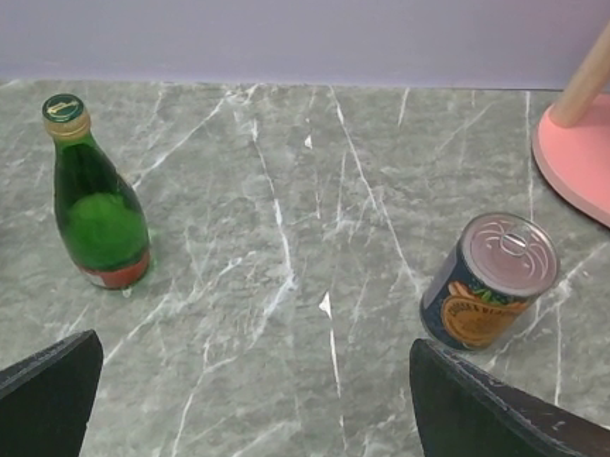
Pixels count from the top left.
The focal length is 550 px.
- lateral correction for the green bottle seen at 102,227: left
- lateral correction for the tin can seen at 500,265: right
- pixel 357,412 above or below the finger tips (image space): below
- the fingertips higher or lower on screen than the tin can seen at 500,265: lower
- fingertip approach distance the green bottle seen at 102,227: 21.3 cm
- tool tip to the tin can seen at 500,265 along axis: 18.8 cm
